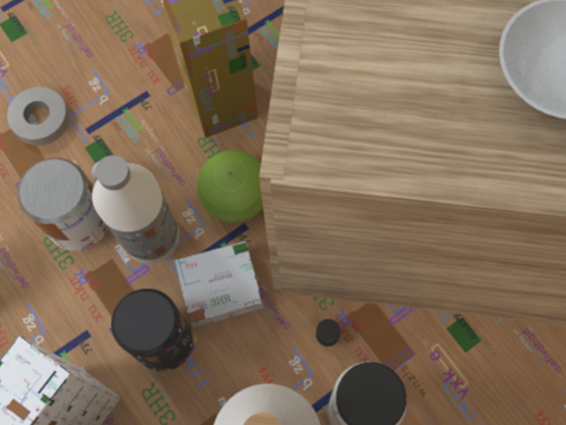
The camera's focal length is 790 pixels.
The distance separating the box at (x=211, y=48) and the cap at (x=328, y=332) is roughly 33 cm.
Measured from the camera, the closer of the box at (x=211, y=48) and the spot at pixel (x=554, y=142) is the spot at pixel (x=554, y=142).
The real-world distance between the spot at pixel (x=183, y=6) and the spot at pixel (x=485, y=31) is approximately 31 cm.
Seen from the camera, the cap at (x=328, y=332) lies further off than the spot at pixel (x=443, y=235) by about 23 cm.
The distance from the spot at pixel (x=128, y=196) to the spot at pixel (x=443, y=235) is 30 cm.
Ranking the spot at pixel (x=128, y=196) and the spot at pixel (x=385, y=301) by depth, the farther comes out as the spot at pixel (x=385, y=301).
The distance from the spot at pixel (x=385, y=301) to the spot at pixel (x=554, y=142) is 35 cm.
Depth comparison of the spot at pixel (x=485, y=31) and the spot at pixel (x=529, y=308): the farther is the spot at pixel (x=529, y=308).
